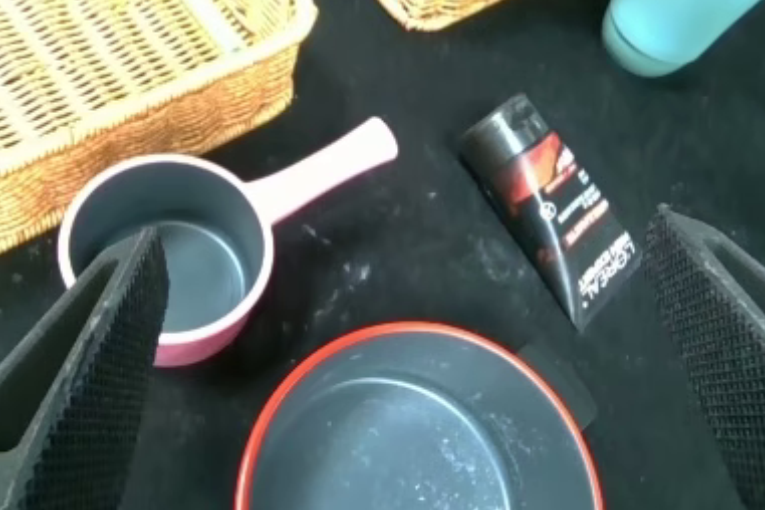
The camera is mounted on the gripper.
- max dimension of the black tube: 0.127m
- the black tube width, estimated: 0.056m
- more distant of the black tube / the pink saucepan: the black tube
